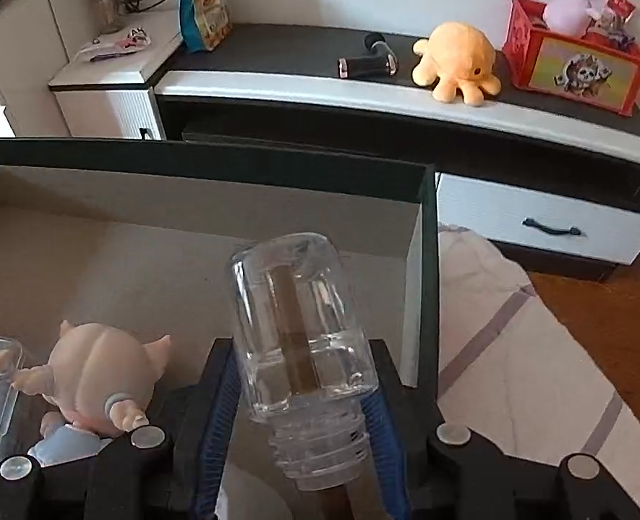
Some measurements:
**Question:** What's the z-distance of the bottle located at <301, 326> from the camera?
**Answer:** The depth is 10.7 centimetres.

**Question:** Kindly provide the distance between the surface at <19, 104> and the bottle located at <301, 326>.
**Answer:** About 104.7 centimetres.

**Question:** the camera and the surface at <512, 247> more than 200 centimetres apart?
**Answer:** no

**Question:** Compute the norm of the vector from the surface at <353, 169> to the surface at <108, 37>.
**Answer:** I'd say 110.8 centimetres.

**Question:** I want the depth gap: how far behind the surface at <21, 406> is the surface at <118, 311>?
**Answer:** Approximately 5.6 centimetres.

